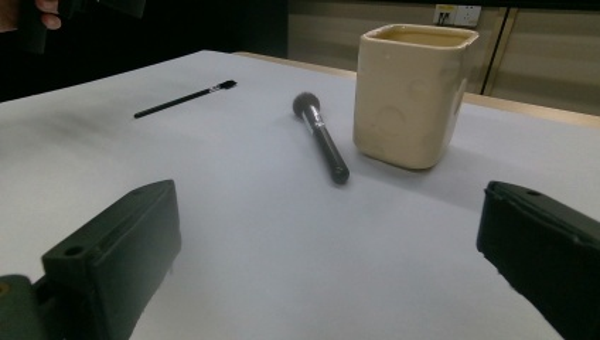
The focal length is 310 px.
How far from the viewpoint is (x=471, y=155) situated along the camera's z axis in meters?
0.30

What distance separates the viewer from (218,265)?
0.656 ft

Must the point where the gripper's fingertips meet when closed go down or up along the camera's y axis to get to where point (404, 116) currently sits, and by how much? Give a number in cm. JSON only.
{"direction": "up", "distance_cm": 4.9}

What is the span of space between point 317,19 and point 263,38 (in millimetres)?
467

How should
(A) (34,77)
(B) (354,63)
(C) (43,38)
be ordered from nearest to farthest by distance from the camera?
(C) (43,38) < (A) (34,77) < (B) (354,63)

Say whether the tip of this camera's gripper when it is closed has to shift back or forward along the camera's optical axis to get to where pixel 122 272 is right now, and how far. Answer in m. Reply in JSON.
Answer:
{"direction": "back", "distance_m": 0.051}

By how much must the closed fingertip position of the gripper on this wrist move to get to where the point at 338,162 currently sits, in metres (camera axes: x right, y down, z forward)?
(0.026, -0.013, 0.157)

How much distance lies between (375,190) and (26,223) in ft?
0.91

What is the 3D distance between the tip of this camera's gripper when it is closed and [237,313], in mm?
105

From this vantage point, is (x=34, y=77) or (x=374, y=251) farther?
(x=34, y=77)

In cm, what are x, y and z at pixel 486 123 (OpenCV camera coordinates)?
(21.6, -5.2, 35.4)

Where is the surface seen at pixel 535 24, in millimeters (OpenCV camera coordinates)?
(897, -548, 1159)

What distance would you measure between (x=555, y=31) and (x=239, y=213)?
4.754ft

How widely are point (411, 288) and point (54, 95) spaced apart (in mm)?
565

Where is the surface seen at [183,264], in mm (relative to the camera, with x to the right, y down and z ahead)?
(-76, 62, 202)

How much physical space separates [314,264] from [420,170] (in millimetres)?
143

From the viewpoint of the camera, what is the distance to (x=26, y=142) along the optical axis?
34.8cm

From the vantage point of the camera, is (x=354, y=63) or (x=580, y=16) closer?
(x=580, y=16)

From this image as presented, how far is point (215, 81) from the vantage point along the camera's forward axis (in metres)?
0.51

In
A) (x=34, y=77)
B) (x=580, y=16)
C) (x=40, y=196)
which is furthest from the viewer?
(x=580, y=16)

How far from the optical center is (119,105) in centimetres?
43.2

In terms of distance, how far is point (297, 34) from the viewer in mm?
1759

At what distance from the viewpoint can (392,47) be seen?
0.758 ft

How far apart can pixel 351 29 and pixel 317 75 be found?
121.7cm

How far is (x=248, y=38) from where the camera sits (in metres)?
1.27

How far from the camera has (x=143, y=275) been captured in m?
0.07

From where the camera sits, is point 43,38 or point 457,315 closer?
point 457,315
